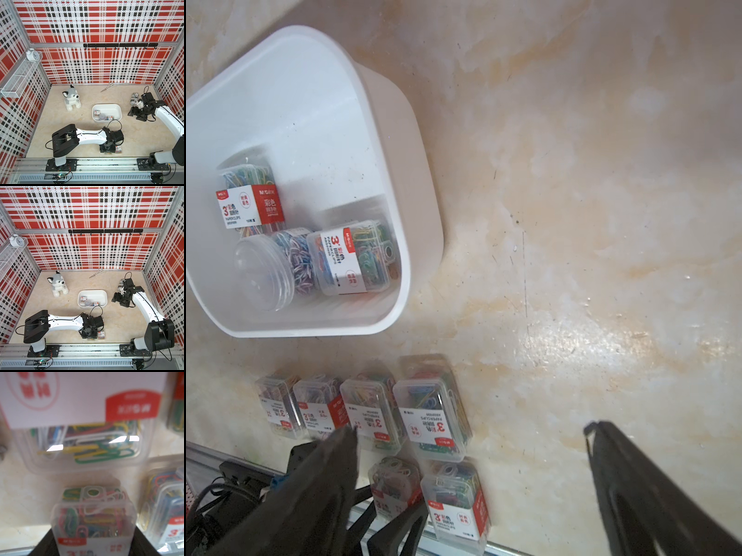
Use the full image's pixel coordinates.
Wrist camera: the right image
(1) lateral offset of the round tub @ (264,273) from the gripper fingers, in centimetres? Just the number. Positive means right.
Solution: -16.6
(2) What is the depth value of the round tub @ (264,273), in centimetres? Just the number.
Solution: 24.8
